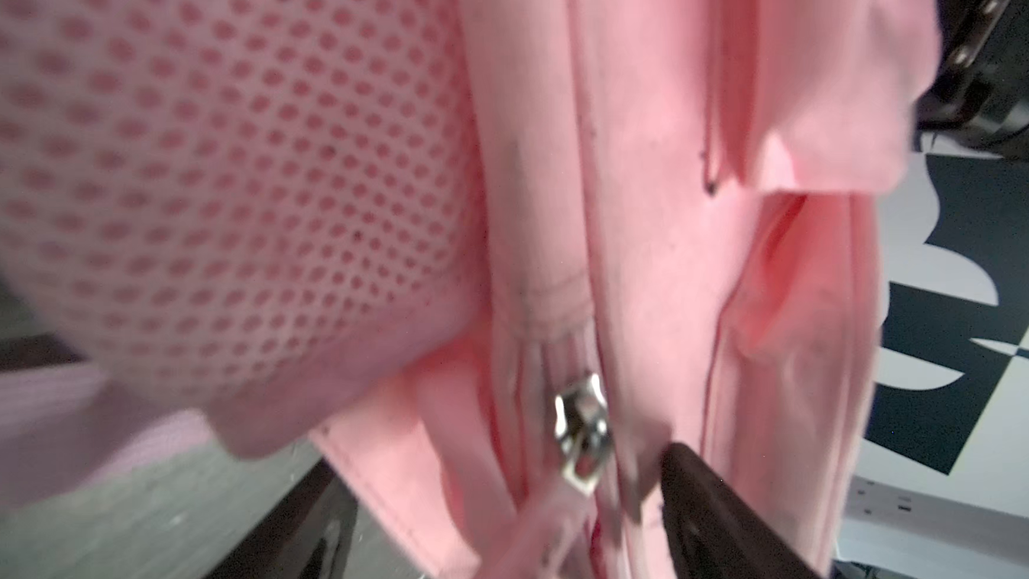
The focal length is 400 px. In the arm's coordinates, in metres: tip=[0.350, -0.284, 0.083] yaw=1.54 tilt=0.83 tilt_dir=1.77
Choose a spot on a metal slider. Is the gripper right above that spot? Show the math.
Metal slider: pixel (572, 420)
Spot straight below the gripper: (499, 475)
Offset right in the picture ≈ 0.005 m
Offset up in the picture ≈ 0.020 m
Picture right, in the arm's axes = (cos(yaw), sin(yaw)) = (cos(1.54), sin(1.54)) = (0.031, 1.000)
Picture up, in the arm's axes = (-sin(yaw), cos(yaw)) = (-1.000, 0.031)
Move = offset right × picture right + offset up × picture up = 0.005 × (0.031, 1.000) + 0.020 × (-1.000, 0.031) = (-0.020, 0.006) m
Target = tip + move = (0.350, -0.284) + (-0.020, 0.006) = (0.330, -0.278) m
Length of the move = √((-0.020)² + 0.006²) = 0.021 m
Lined up (within 0.02 m)? 0.021 ≥ 0.02, so no
